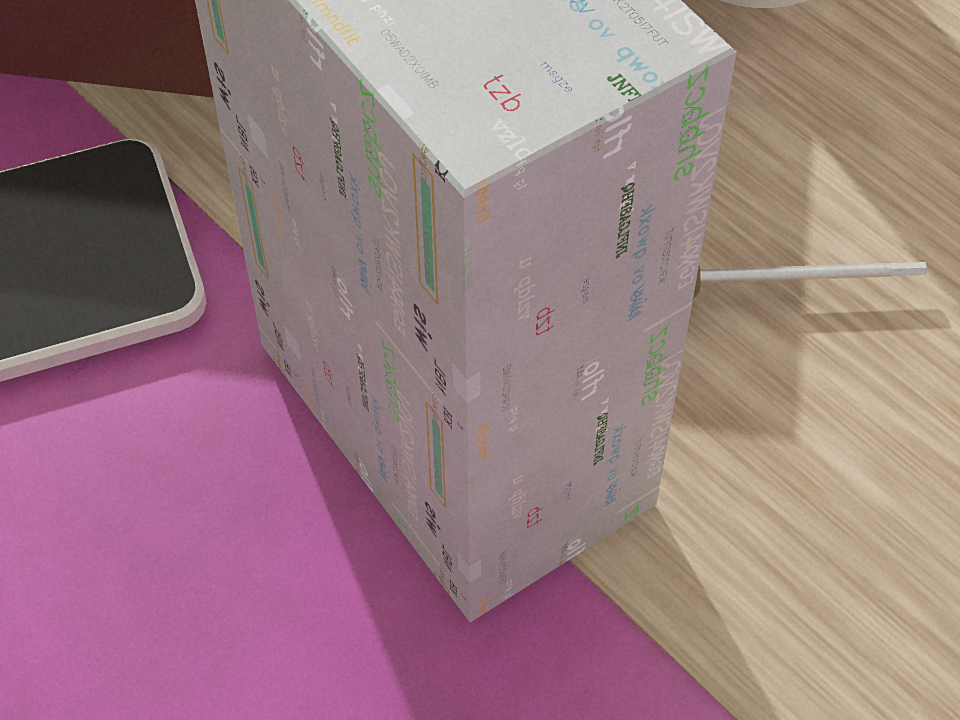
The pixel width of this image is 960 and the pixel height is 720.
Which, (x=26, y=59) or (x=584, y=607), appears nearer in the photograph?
(x=584, y=607)

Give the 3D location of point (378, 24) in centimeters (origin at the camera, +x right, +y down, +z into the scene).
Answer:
(-1.8, -5.9, 29.2)

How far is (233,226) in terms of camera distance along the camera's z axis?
475mm

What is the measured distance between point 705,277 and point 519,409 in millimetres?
130

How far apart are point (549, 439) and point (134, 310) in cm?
14.4

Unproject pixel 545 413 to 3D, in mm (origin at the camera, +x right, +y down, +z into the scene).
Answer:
(14, 11, 347)

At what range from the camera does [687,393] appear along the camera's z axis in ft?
1.452

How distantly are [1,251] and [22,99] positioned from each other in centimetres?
6.6

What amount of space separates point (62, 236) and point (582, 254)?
0.673 ft

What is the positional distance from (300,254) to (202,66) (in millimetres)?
141

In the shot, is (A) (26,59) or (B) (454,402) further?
(A) (26,59)

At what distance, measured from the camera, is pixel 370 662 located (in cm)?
40.1

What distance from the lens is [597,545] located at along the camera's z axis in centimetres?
41.7

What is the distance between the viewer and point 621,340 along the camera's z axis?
0.344 meters

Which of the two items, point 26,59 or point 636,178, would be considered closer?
point 636,178

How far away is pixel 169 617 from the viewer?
1.338 ft

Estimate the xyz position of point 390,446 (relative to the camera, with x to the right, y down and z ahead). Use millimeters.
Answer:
(-21, 20, 388)

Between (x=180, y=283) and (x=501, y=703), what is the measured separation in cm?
14.6

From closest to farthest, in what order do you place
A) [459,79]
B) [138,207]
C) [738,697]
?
[459,79] < [738,697] < [138,207]

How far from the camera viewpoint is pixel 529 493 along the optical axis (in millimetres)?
371

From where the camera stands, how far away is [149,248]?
1.509 feet

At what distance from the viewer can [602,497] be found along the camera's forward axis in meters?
0.398

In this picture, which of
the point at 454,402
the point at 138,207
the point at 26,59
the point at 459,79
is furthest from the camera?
the point at 26,59
